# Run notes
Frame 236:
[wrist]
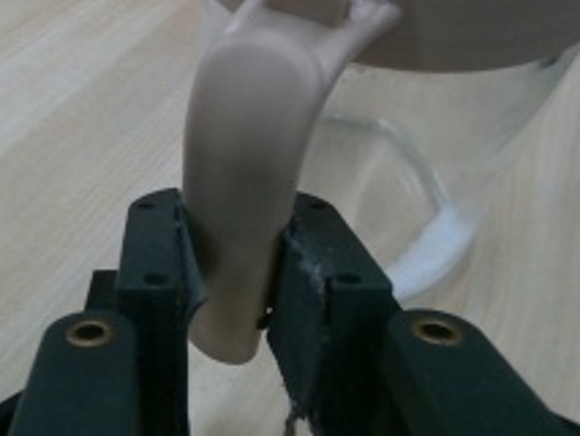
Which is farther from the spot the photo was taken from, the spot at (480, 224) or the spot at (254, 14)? the spot at (480, 224)
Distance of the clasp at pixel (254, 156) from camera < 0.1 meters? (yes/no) yes
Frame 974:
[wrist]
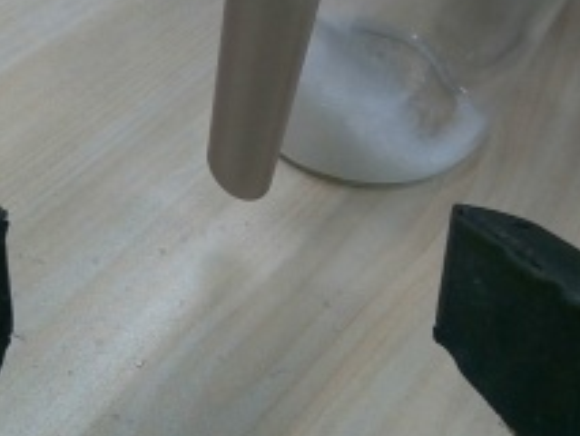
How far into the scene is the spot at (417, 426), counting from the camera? 0.143 meters
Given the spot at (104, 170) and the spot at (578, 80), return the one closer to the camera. the spot at (104, 170)
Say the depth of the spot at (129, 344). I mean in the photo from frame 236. 0.066 meters
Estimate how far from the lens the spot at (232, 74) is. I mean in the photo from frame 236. 0.067 meters
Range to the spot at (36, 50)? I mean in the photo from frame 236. 0.211 meters
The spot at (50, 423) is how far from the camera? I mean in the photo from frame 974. 0.128 meters
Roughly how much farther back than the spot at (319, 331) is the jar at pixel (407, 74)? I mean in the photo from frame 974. 0.042 meters
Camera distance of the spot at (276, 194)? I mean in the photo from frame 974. 0.173 meters
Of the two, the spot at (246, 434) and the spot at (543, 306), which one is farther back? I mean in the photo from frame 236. the spot at (543, 306)
